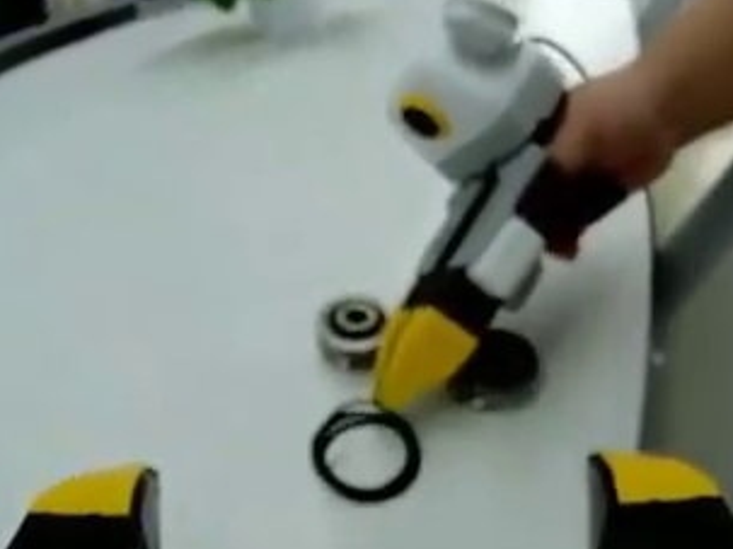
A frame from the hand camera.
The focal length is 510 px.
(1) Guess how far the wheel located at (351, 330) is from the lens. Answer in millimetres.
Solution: 259 mm
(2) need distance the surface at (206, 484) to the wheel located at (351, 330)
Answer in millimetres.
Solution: 105 mm
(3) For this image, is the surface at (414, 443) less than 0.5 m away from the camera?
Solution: Yep
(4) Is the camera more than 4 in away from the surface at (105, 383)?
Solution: Yep
